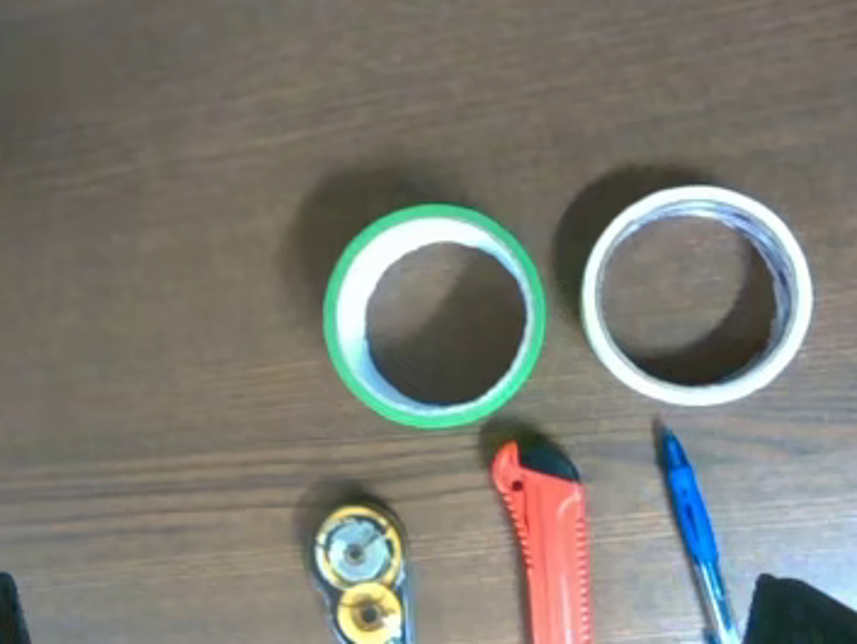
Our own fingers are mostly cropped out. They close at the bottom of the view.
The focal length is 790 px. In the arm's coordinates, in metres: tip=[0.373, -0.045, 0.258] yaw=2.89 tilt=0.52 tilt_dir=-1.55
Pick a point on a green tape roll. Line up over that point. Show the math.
Green tape roll: pixel (435, 222)
Spot straight below the gripper: (485, 445)
Gap right in the image ~ -0.018 m
Gap up in the image ~ 0.094 m
Image right, in the arm's axes = (cos(yaw), sin(yaw)) = (cos(2.89), sin(2.89)) = (-0.969, 0.249)
Image up, in the arm's axes = (-sin(yaw), cos(yaw)) = (-0.249, -0.969)
Move = gap right * image right + gap up * image up = -0.018 * (-0.969, 0.249) + 0.094 * (-0.249, -0.969) = (-0.006, -0.096) m
New position = tip + move = (0.373, -0.045) + (-0.006, -0.096) = (0.367, -0.141) m
Length of the move = sqrt((-0.006)**2 + (-0.096)**2) = 0.096 m
Lined up to begin with (within 0.02 m)? 0.096 >= 0.02, so no
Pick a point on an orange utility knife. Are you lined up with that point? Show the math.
Orange utility knife: pixel (537, 482)
Spot straight below the gripper: (485, 445)
Gap right in the image ~ 0.023 m
Gap up in the image ~ -0.014 m
Image right, in the arm's axes = (cos(yaw), sin(yaw)) = (cos(2.89), sin(2.89)) = (-0.969, 0.249)
Image up, in the arm's axes = (-sin(yaw), cos(yaw)) = (-0.249, -0.969)
Move = gap right * image right + gap up * image up = 0.023 * (-0.969, 0.249) + (-0.014) * (-0.249, -0.969) = (-0.019, 0.019) m
New position = tip + move = (0.373, -0.045) + (-0.019, 0.019) = (0.354, -0.026) m
Length of the move = sqrt((-0.019)**2 + 0.019**2) = 0.027 m
Lined up (within 0.02 m)? 0.027 >= 0.02, so no
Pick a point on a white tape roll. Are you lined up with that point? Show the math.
White tape roll: pixel (700, 202)
Spot straight below the gripper: (485, 445)
Gap right in the image ~ 0.091 m
Gap up in the image ~ 0.105 m
Image right, in the arm's axes = (cos(yaw), sin(yaw)) = (cos(2.89), sin(2.89)) = (-0.969, 0.249)
Image up, in the arm's axes = (-sin(yaw), cos(yaw)) = (-0.249, -0.969)
Move = gap right * image right + gap up * image up = 0.091 * (-0.969, 0.249) + 0.105 * (-0.249, -0.969) = (-0.114, -0.079) m
New position = tip + move = (0.373, -0.045) + (-0.114, -0.079) = (0.259, -0.124) m
Length of the move = sqrt((-0.114)**2 + (-0.079)**2) = 0.139 m
Lined up (within 0.02 m)? 0.139 >= 0.02, so no
